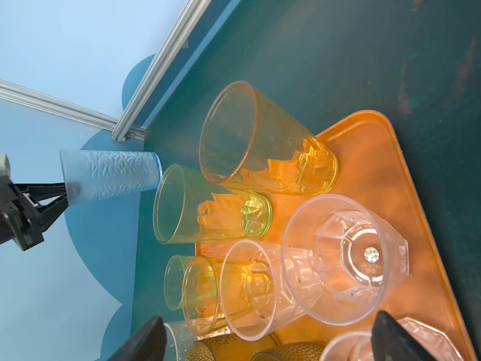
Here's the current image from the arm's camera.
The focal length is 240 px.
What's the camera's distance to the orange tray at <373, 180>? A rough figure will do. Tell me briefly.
Its depth is about 0.24 metres.
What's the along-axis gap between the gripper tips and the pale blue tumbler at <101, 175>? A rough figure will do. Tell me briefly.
Approx. 0.32 metres.
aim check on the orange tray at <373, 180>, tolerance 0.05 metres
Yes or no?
No.
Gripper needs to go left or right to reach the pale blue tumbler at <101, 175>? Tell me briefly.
Pretty sure it's left.
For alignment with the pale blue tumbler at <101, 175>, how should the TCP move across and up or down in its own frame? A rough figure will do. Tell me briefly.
It's 0.27 metres to the left and 0.07 metres down.
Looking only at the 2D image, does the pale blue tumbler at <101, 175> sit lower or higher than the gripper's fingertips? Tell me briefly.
The pale blue tumbler at <101, 175> is higher in the 2D image.
